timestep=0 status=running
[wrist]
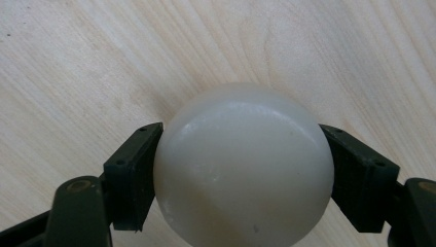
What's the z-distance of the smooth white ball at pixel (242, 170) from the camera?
7.4 cm
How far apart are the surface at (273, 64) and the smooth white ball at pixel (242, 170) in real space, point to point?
6.5 cm
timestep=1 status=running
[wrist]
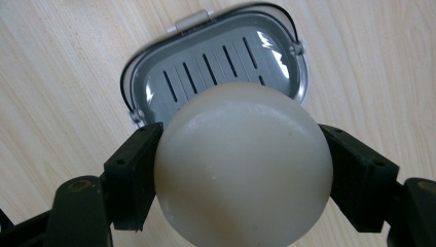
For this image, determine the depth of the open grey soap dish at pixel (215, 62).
19.6 cm
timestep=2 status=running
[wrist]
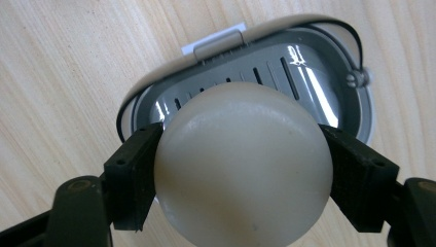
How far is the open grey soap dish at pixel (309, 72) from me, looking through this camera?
15.3 cm
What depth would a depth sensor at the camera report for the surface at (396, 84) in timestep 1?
21.6 cm
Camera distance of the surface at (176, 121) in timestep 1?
7.7 cm
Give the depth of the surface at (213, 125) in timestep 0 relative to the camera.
7.2 cm
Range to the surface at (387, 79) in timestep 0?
12.1 cm
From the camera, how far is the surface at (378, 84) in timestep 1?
21.5 cm
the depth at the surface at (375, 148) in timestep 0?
13.1 cm
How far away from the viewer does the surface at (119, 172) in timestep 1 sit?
6.5 cm
